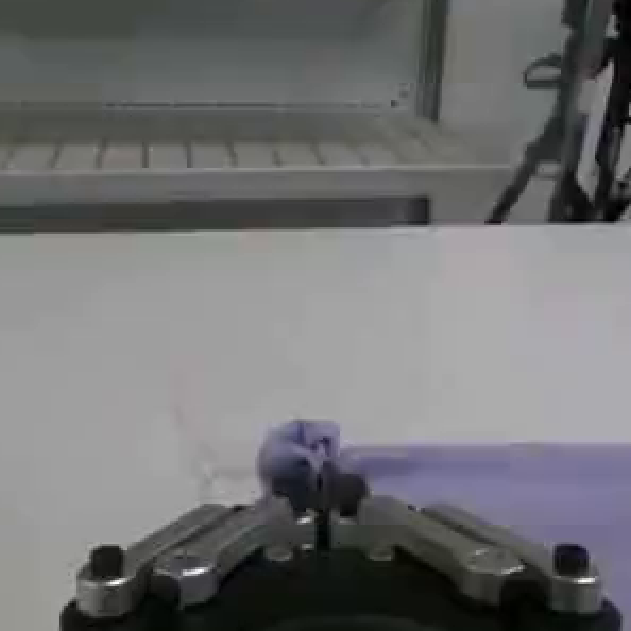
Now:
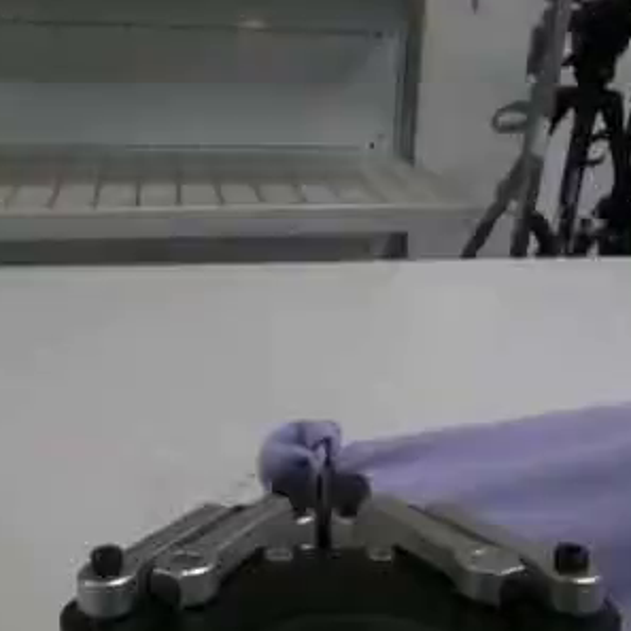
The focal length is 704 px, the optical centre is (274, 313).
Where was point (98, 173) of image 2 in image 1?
[103, 133]
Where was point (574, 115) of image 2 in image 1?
[614, 70]
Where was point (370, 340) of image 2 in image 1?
[411, 320]
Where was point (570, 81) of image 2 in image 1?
[612, 32]
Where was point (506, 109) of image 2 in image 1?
[539, 63]
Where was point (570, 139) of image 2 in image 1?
[608, 95]
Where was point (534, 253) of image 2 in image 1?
[565, 220]
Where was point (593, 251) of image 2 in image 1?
[628, 218]
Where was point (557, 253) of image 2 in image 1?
[590, 220]
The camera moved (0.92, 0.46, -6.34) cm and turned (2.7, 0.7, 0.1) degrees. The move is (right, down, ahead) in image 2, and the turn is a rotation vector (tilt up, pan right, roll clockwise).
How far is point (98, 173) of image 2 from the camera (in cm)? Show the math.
Same point in image 1: (103, 133)
Lens distortion: small
Without the rotation = (103, 133) rotated by (-2.7, -0.7, -0.1) degrees = (95, 168)
Disparity in y = 168 - 173 = -5 px, too small to triangulate
Depth: about 110.4 cm
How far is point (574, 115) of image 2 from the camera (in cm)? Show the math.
Same point in image 1: (614, 70)
Lens distortion: small
Without the rotation = (614, 70) rotated by (-2.7, -0.7, -0.1) degrees = (598, 107)
Disparity in x = 598 - 574 = 24 px
Pixels from centre = 598 - 274 = 324 px
Depth = (focal length * move right - pixels from centre * move ahead) / disparity = (704 * 0.92 - 324 * (-6.34)) / 24 = (647.68 - (-2054.16)) / 24 = 2701.84 / 24 = 112.6 cm
